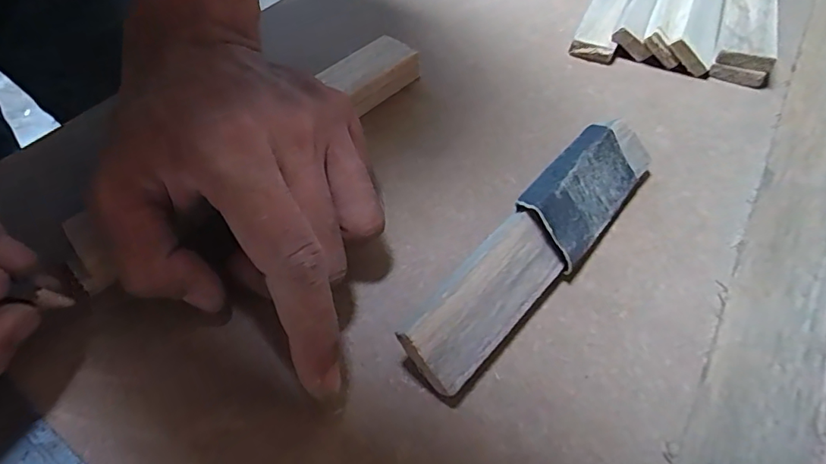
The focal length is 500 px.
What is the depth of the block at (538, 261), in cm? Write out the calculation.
Endpoints: (636, 135), (421, 376)
Real span ≈ 13.0 cm
Span in the image = √((636 - 421)² + (376 - 135)²) = 323 px
Depth = focal length × real span / span in the image = 500 × 13.0 / 323 = 20.1 cm
